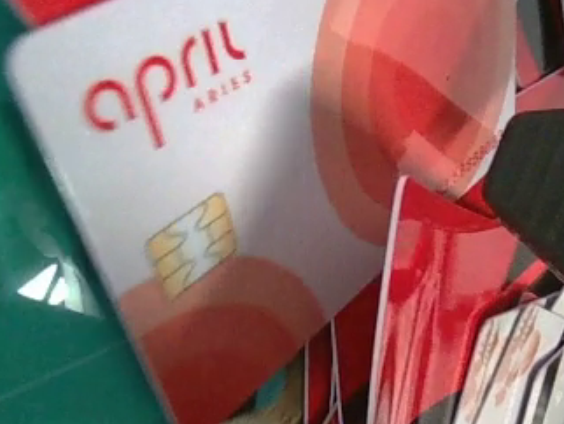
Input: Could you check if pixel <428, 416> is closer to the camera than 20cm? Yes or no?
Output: yes
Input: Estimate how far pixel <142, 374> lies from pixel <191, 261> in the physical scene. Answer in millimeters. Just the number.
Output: 15
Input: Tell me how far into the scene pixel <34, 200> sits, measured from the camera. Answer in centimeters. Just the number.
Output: 6.9
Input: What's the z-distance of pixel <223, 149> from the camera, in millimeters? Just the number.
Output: 81
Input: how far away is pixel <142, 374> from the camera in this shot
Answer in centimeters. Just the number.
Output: 8.2
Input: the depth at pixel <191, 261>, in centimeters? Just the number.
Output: 8.1
